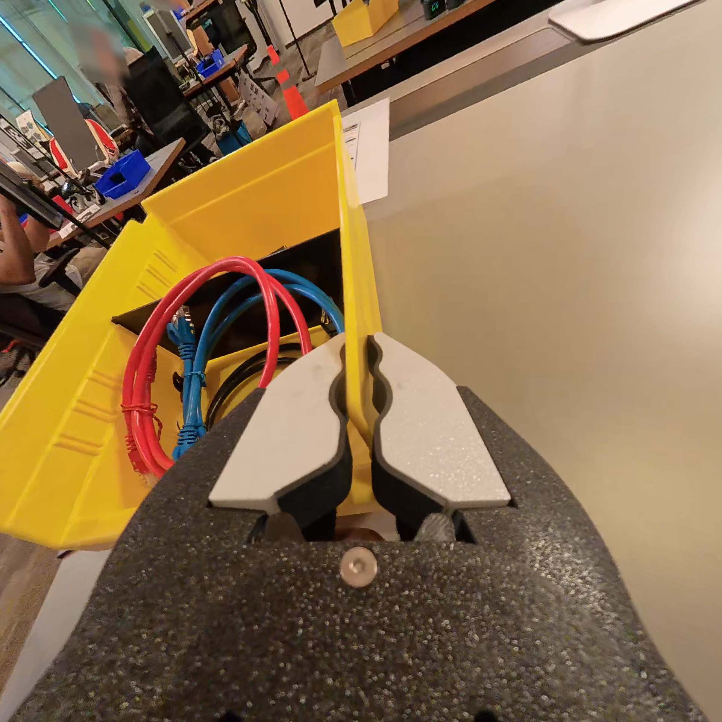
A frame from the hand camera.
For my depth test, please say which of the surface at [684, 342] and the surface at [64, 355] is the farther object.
surface at [64, 355]
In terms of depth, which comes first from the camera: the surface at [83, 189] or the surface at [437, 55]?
surface at [437, 55]
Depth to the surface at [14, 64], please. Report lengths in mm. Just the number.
4396
